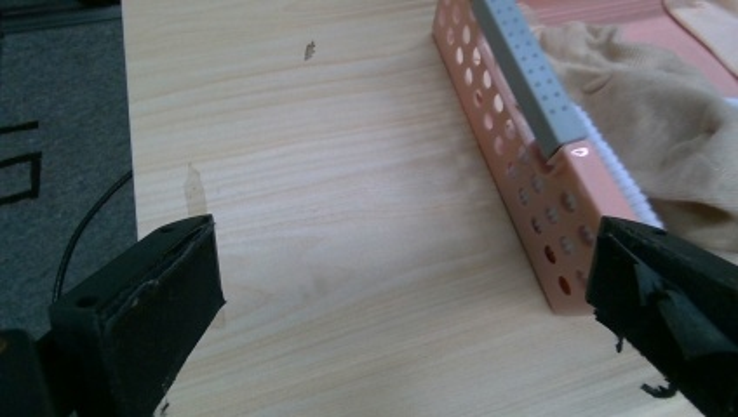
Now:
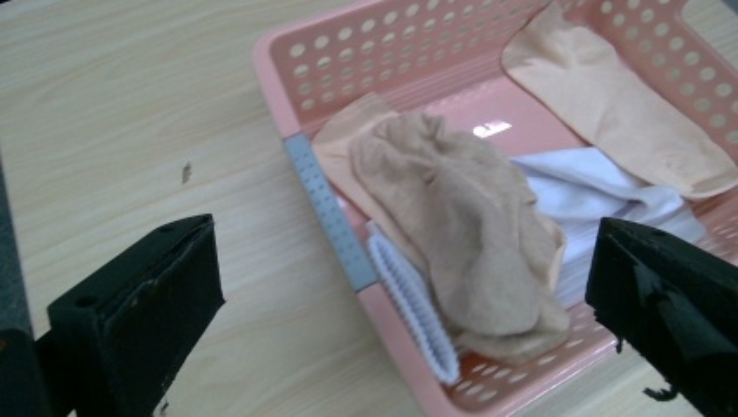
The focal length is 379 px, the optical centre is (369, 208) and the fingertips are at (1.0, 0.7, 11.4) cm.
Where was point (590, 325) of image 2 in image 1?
out of view
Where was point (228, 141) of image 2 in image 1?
[358, 28]
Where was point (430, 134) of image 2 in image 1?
[600, 42]
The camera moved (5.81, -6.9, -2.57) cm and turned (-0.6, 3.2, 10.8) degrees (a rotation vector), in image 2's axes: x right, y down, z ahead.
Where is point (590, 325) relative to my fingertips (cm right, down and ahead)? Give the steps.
Match in image 1: out of view, so can't triangulate
Depth by eye ~ 17.4 cm
Right of the camera ~ 10.3 cm
Down from the camera ~ 5.4 cm
From the fingertips = (right, down, depth) - fingertips = (10.3, 5.4, 17.4) - (1.0, 0.7, 11.4) = (9.3, 4.7, 6.0) cm
Between the fingers? no
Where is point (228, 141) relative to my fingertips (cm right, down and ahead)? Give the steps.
Match in image 1: (358, 28)
Lens distortion: small
Without the rotation = (358, 28) rotated by (0.6, -3.2, -10.8) degrees = (302, 29)
Disparity in y = 29 - 141 = -112 px
Pixels from centre = 29 - 208 = -179 px
Depth = (focal length * move down - pixels from centre * move ahead) / disparity = (379 * (-6.9) - (-179) * (-2.57)) / (-112) = (-2615.1 - 460.03) / (-112) = -3075.13 / (-112) = 27.5 cm
Right of the camera = (x - centre x) * depth / focal length = (228 - 369) * 27.5 / 379 = -10.2 cm
Down from the camera = (y - centre y) * depth / focal length = (141 - 208) * 27.5 / 379 = -4.9 cm
From the fingertips = (right, down, depth) - fingertips = (-10.2, -4.9, 27.5) - (1.0, 0.7, 11.4) = (-11.2, -5.6, 16.1) cm
Between the fingers? no
